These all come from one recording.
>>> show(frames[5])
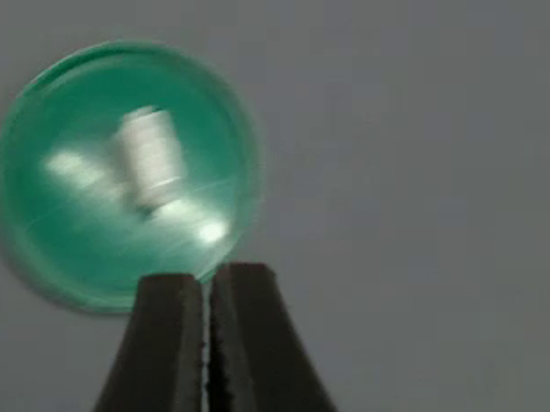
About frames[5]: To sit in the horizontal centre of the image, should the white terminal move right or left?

Right.

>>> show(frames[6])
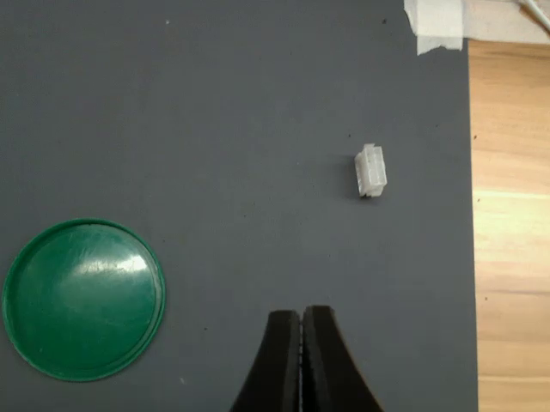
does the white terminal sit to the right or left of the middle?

Right.

